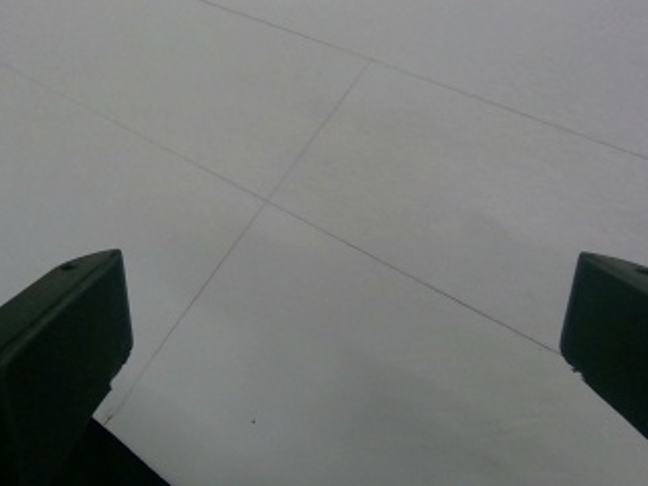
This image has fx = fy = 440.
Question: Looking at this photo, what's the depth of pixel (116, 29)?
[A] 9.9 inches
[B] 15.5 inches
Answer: A

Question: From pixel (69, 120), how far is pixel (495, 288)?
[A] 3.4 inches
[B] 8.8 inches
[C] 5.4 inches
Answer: B

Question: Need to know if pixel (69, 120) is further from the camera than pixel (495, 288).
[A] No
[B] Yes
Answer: B

